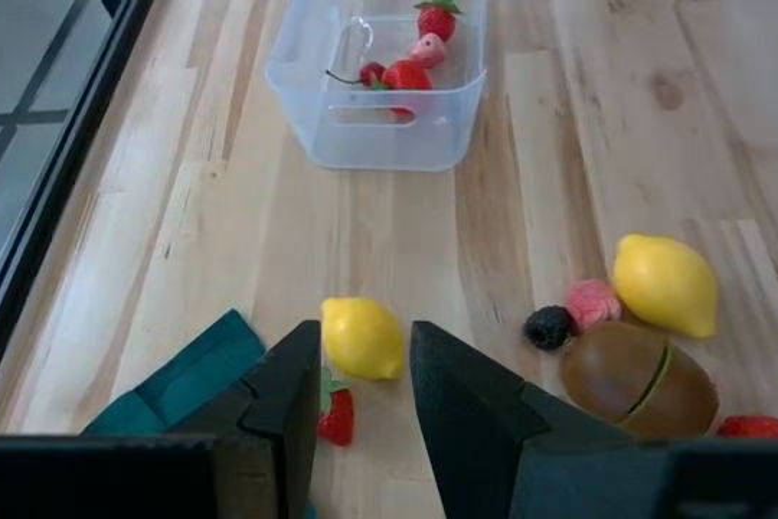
Input: Left of the end effector or right of it, where's the strawberry near (440, 22)?
Output: right
Input: After a 0.3 meters push forward along its pointing axis, is the end effector still shy of the lemon near (360, 339)? Write 1 for yes and 0 for no.
Output: 0
Input: As viewed from the wrist camera, by how much is the strawberry near (440, 22) above or below the gripper's line (meters)?
Output: up by 0.112 meters
Input: how far ahead of the gripper tips is the strawberry near (440, 22) along its axis
I need it in meters.
Output: approx. 0.332 meters
